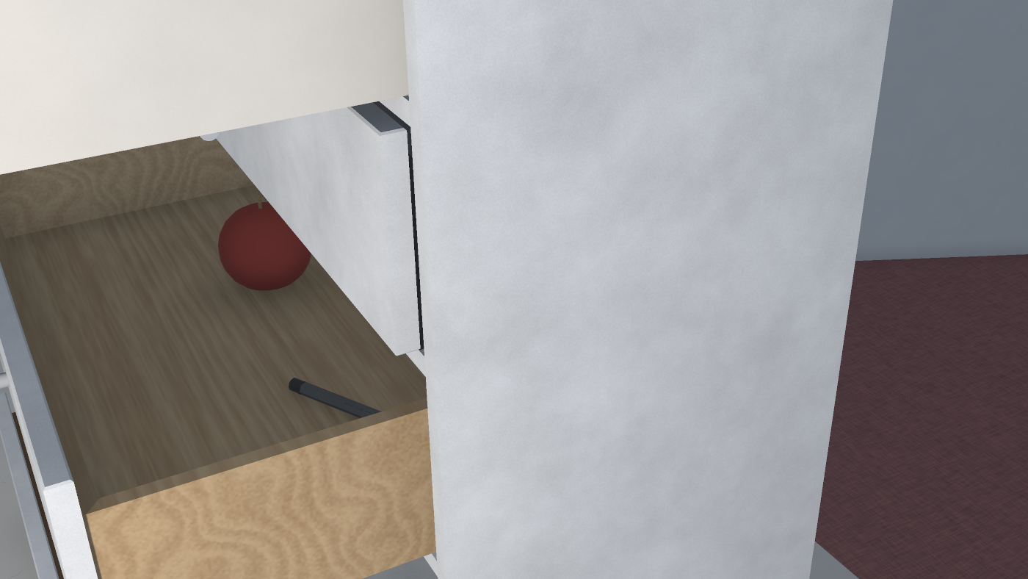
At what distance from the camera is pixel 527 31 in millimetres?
476

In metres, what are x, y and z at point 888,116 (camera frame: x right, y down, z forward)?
(0.821, -0.379, 2.622)

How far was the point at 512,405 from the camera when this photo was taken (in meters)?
0.561

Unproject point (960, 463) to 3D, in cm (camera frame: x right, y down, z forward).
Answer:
(79.7, 31.0, 213.8)

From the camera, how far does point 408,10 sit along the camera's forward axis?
45.5 cm

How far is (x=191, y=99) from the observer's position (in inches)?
17.43

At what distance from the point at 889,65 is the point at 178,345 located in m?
2.125

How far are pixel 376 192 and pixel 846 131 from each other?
239 mm

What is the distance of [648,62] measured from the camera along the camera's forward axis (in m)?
0.512

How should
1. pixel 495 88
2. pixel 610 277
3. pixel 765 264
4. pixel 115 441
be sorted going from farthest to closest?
pixel 115 441 → pixel 765 264 → pixel 610 277 → pixel 495 88

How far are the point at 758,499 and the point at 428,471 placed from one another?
21.1cm

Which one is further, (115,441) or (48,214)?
(48,214)

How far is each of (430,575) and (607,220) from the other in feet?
1.052

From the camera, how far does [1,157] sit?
1.376ft

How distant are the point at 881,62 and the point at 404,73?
0.243m

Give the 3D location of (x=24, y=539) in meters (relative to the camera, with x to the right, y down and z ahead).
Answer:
(-0.407, 0.208, 0.996)

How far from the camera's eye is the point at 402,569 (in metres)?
0.765

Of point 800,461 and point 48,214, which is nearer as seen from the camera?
point 800,461

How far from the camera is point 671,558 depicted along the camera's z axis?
669 mm

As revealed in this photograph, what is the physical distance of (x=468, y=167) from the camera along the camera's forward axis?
492 mm

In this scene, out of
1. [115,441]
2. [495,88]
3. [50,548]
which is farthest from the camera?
[50,548]

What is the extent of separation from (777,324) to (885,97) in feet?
6.985
